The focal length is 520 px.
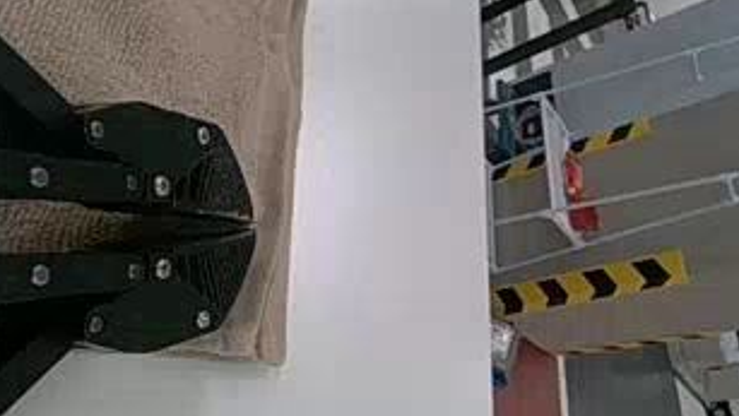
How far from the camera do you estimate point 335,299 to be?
268 mm

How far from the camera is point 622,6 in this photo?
1807 mm

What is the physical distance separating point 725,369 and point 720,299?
5.94m

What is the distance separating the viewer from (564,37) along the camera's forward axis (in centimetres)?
193.8

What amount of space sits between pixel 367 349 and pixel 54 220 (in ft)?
0.51

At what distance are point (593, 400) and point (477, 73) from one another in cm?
307.3

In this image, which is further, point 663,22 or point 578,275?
point 663,22

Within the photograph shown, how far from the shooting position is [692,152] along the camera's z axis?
6.177ft

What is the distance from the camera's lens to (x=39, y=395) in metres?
0.16

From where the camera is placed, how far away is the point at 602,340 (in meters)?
2.36

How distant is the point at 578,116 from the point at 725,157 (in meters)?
0.67

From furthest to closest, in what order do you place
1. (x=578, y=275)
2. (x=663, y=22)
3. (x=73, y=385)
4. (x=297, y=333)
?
(x=663, y=22)
(x=578, y=275)
(x=297, y=333)
(x=73, y=385)

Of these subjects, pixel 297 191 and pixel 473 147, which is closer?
pixel 297 191

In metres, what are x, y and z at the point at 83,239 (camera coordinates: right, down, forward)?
(-0.094, 0.011, 0.183)

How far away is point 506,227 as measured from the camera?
225.9cm

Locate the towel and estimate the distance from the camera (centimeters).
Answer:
[188, 22], 23.7 centimeters

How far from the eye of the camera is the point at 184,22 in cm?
23.5

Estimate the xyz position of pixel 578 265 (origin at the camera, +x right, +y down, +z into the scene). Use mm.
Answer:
(825, 228, 1974)
